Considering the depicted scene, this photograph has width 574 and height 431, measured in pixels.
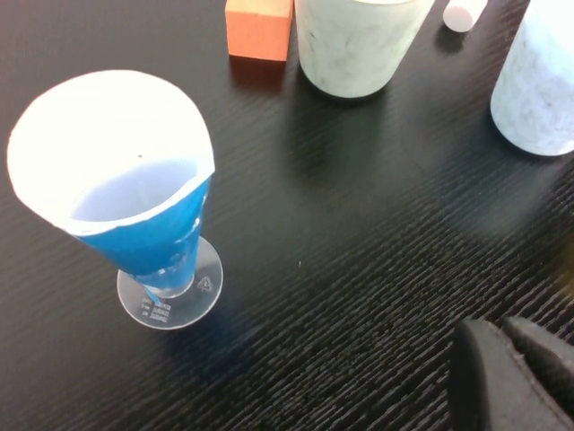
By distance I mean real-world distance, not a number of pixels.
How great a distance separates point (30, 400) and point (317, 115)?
0.690 ft

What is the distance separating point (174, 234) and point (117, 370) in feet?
0.373

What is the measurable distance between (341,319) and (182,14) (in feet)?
0.739

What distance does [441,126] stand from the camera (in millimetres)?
326

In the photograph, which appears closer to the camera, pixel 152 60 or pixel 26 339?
pixel 26 339

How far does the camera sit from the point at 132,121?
6.85 inches

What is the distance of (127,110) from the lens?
17.1 cm

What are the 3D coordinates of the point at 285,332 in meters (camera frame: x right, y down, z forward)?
(-0.001, 0.021, 0.103)

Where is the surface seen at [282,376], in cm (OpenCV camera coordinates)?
(-0.1, 2.5, 8.7)

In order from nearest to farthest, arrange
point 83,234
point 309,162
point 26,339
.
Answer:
point 83,234
point 26,339
point 309,162

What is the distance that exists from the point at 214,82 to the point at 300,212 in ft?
0.336

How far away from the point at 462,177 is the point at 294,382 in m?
0.249

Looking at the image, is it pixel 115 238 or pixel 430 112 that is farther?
pixel 430 112

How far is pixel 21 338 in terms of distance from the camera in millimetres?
257

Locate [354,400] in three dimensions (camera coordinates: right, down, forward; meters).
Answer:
(0.030, 0.082, 0.250)

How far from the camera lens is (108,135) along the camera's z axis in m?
0.175

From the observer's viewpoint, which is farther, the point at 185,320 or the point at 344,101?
the point at 344,101

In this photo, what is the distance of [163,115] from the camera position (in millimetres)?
171

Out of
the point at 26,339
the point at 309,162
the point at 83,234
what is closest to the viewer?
the point at 83,234

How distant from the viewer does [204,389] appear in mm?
249

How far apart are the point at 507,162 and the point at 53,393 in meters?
0.265

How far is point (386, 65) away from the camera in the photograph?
30.2 cm

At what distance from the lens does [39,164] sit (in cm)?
15.8
